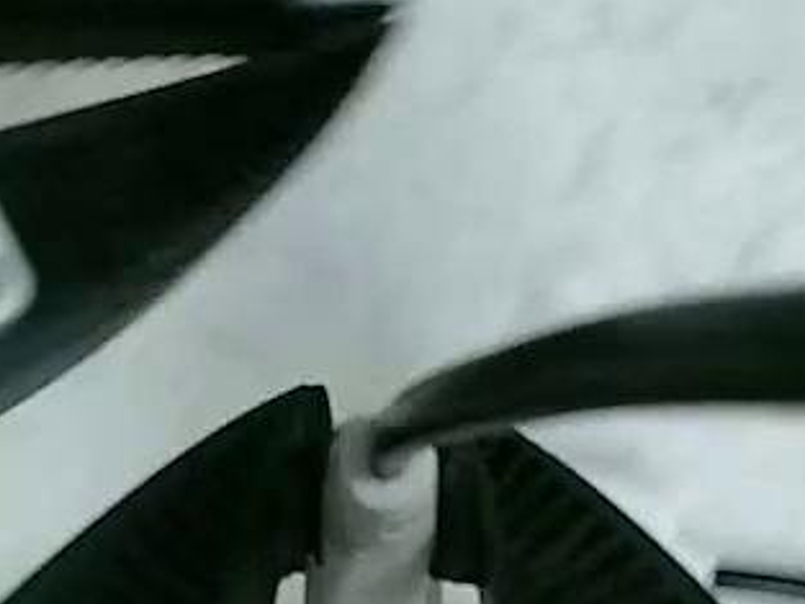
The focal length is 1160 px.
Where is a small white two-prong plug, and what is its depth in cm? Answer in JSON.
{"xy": [366, 553], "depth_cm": 12.4}
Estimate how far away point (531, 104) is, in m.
0.281
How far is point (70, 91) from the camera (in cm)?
29.6
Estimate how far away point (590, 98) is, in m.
0.280
